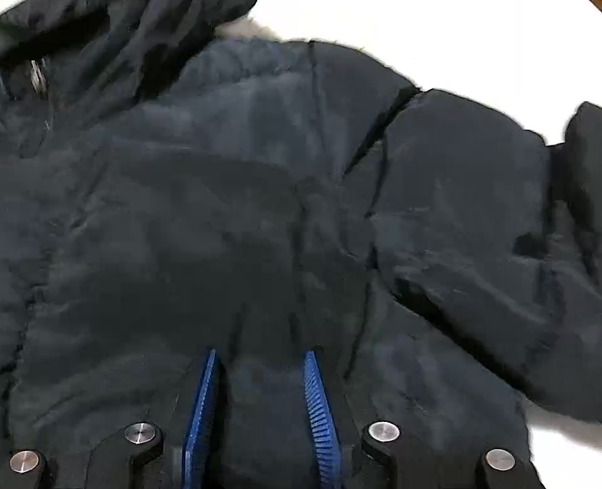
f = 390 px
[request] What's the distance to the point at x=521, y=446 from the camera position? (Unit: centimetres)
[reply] 10.3 centimetres
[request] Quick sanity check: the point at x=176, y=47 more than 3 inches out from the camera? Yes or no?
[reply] yes
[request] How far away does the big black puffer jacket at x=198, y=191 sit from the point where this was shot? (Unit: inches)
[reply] 6.1 inches
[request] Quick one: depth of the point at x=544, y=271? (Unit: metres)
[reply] 0.121 metres
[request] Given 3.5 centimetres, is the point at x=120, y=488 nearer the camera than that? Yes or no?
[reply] no
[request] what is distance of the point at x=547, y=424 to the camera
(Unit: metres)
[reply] 0.129 metres
